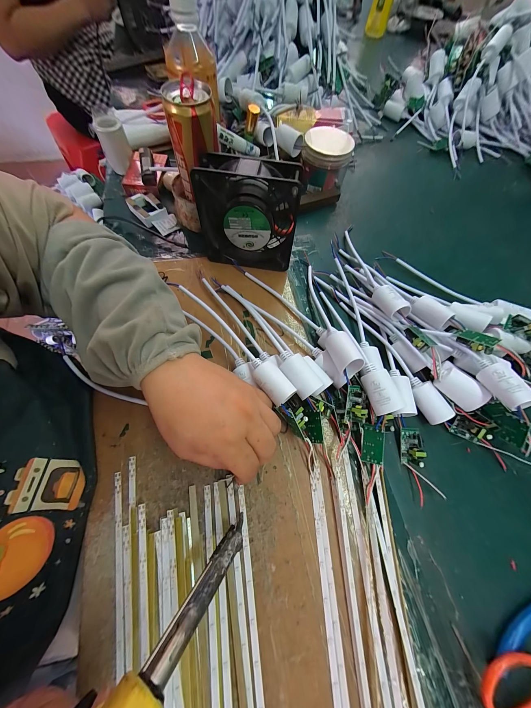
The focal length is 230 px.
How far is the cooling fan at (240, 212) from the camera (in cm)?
30.4
